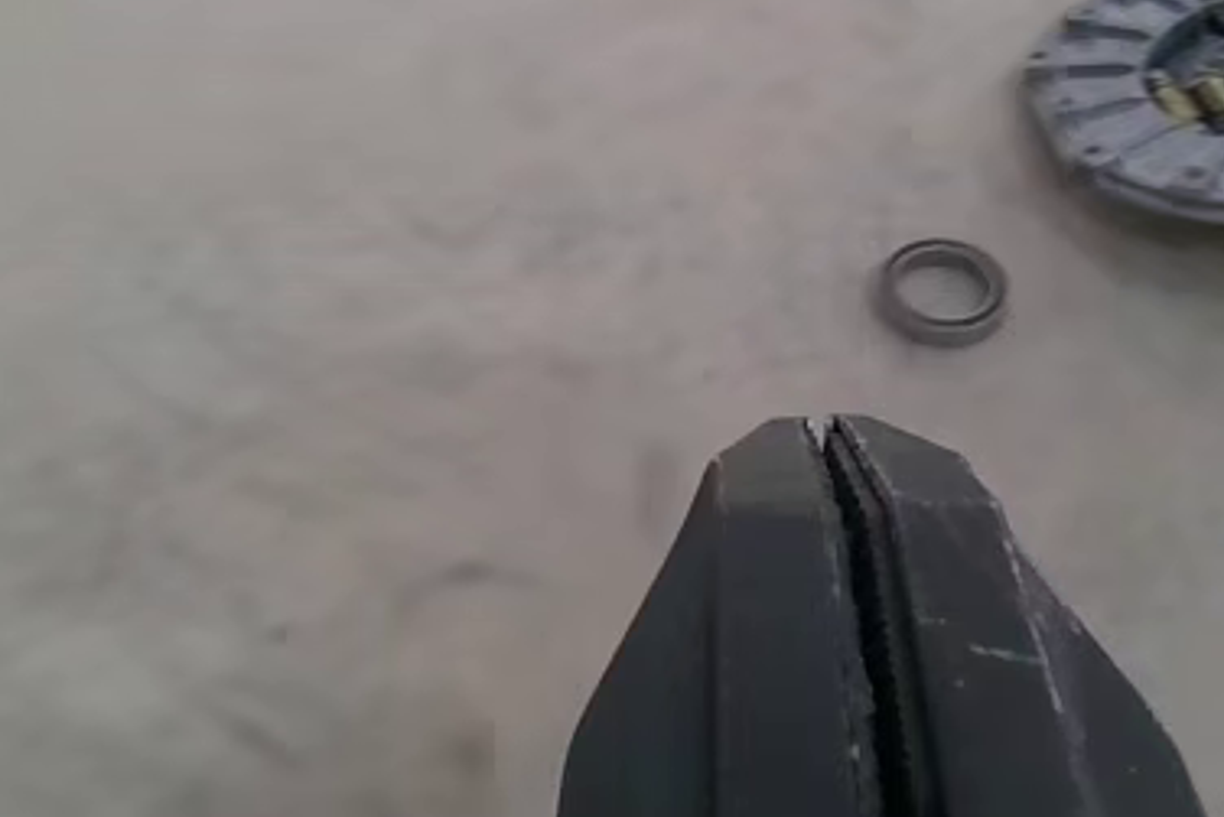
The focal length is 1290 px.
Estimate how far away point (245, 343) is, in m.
0.190
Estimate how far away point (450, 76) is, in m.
0.226
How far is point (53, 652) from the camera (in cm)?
15.5
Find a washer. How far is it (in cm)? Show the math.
Pixel: (939, 291)
Edge pixels: (877, 292), (1007, 292)
Span in pixels = 1007 - 877 = 130 px
Real span ≈ 1.9 cm
Distance = focal length · real span / span in pixels = 1290 · 1.9 / 130 = 18.9 cm
